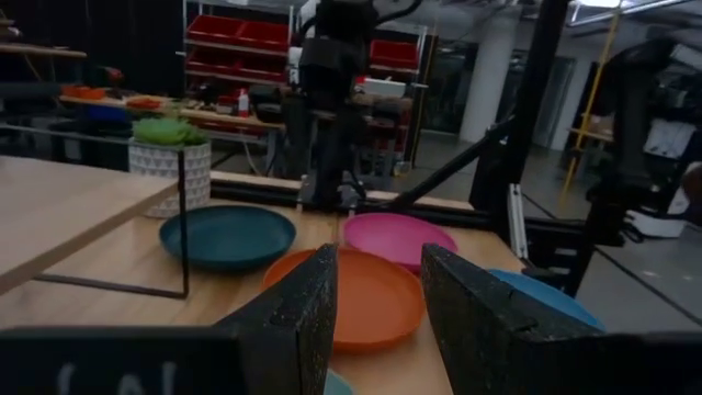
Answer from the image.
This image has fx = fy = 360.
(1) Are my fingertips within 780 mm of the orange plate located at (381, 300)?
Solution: Yes
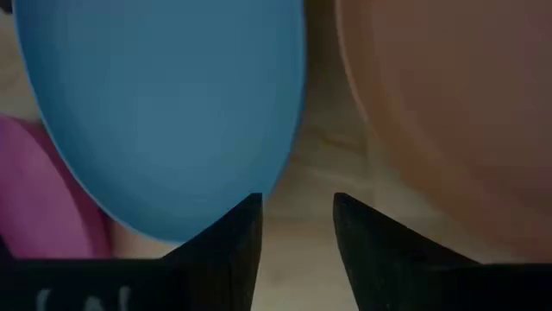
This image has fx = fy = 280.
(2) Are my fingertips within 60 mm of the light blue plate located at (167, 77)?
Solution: No
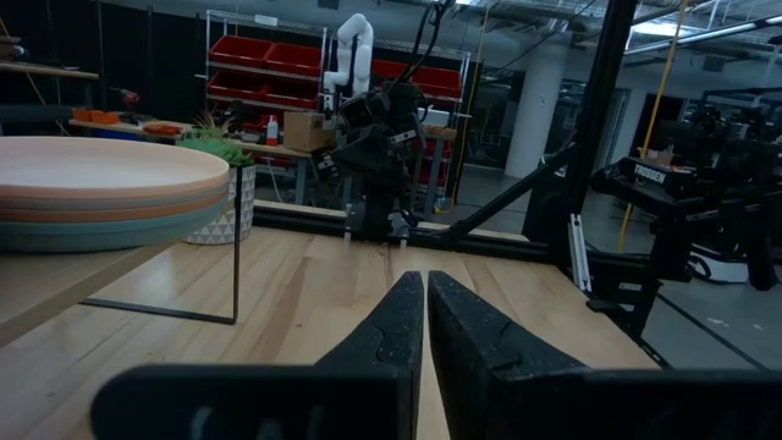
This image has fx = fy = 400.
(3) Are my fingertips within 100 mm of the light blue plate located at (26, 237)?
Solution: No
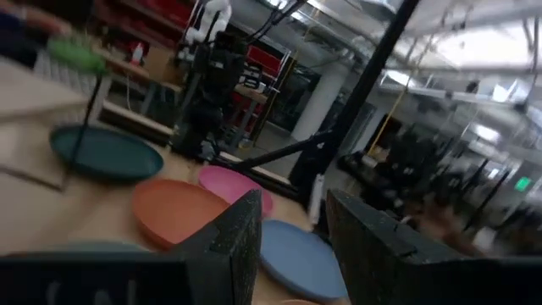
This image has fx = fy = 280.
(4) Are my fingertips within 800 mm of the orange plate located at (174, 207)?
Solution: Yes
